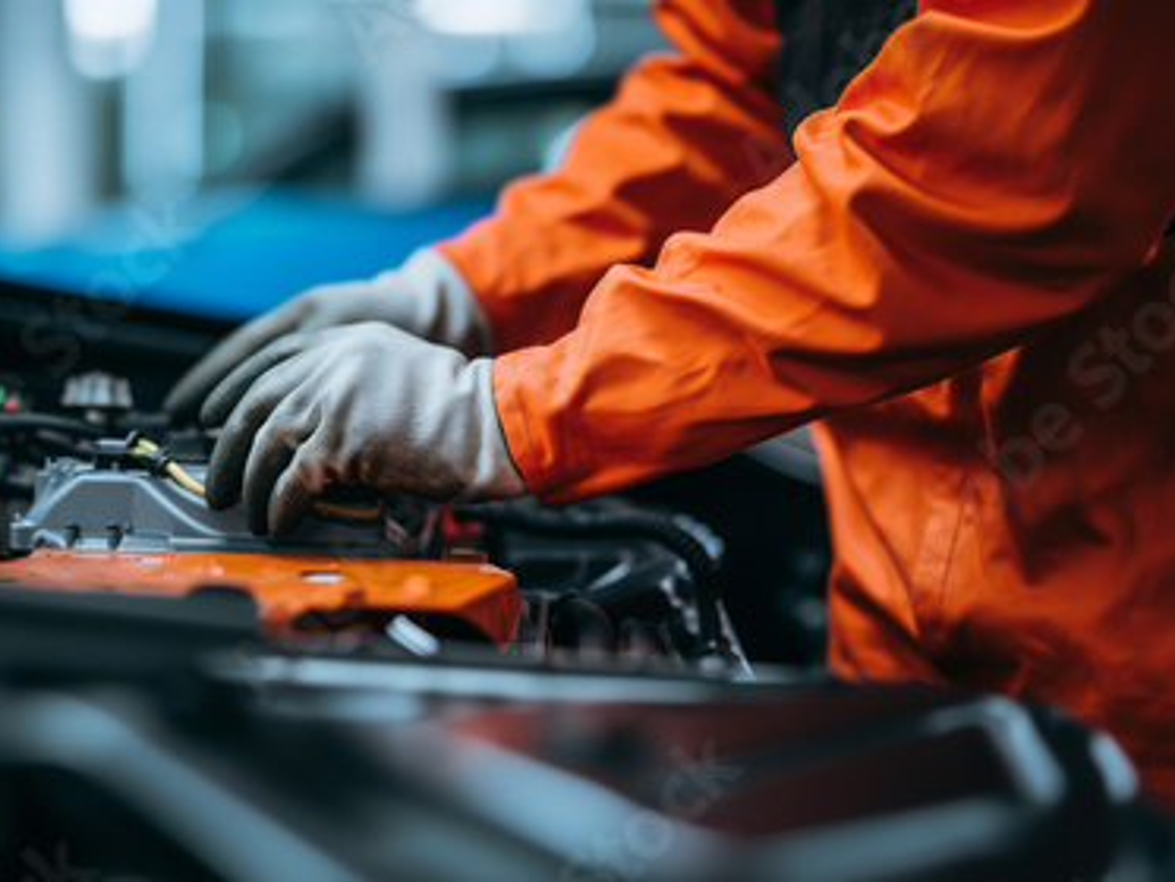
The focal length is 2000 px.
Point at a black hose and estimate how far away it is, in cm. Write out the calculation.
Pixel: (622, 530)
Edge pixels: (464, 508), (719, 593)
Apparent size = √((719 - 464)² + (593 - 508)²) = 269 px
Physical size ≈ 17.3 cm
Distance = focal length × physical size / apparent size = 2000 × 17.3 / 269 = 128.6 cm
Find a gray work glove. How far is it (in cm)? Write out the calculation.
Pixel: (354, 423)
Edge pixels: (206, 423), (496, 417)
Apparent size = √((496 - 206)² + (423 - 417)²) = 290 px
Physical size ≈ 16.1 cm
Distance = focal length × physical size / apparent size = 2000 × 16.1 / 290 = 111.0 cm
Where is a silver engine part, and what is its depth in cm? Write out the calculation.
Pixel: (174, 518)
Edge pixels: (33, 505), (414, 543)
Apparent size = √((414 - 33)² + (543 - 505)²) = 383 px
Physical size ≈ 22.1 cm
Distance = focal length × physical size / apparent size = 2000 × 22.1 / 383 = 115.4 cm
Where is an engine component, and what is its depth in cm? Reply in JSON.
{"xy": [288, 587], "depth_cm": 99.5}
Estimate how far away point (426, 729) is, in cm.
80.3
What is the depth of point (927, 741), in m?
0.826
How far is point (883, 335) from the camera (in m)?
1.031
